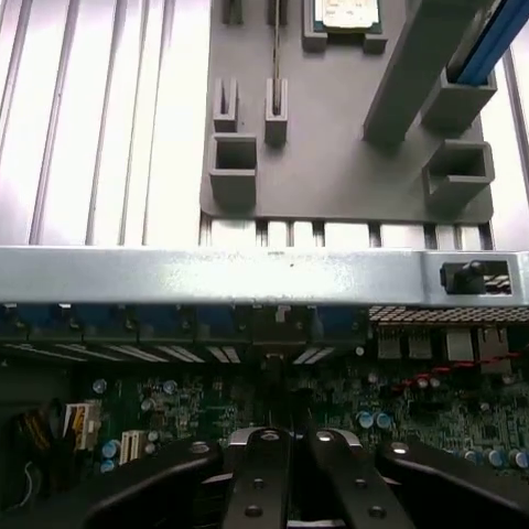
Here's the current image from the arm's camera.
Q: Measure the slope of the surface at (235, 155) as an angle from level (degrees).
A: 63
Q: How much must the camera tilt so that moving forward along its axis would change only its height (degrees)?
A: 18
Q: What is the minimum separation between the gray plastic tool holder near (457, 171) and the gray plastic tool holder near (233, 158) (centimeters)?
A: 11.6
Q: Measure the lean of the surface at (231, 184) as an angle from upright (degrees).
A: 6
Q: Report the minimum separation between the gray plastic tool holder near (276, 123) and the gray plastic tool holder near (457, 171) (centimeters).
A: 9.9
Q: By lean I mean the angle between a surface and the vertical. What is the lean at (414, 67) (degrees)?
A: 3
